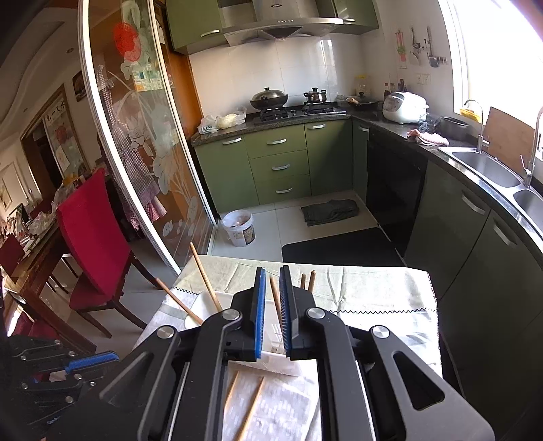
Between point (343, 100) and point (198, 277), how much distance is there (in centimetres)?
193.6

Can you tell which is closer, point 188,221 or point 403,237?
point 403,237

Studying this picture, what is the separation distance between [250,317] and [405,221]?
1230 mm

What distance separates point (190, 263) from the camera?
1.746 feet

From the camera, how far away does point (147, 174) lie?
35.27 inches

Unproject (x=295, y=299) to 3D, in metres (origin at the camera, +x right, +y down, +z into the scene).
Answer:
(0.012, 0.036, 0.094)

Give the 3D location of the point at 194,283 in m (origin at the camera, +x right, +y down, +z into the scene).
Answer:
(-0.184, 0.144, 0.474)

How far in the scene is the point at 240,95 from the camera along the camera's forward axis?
172.3cm

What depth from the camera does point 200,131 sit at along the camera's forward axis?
1609 millimetres

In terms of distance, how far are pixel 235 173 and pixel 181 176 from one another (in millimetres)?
495

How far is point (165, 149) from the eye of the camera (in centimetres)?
110.9

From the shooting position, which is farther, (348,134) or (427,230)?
(348,134)

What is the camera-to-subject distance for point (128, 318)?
0.928 metres

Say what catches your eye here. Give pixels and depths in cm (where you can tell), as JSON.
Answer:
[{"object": "sink", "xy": [489, 170]}, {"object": "chopstick", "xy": [276, 299]}, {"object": "holder", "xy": [200, 305]}, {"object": "red chair", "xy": [95, 231], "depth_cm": 78.3}, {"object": "white bin", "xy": [239, 227], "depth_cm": 151.0}]

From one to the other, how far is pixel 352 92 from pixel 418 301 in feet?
6.951

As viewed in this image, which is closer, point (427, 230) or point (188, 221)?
point (427, 230)

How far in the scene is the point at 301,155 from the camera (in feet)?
5.262

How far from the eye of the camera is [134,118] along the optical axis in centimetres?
77.9
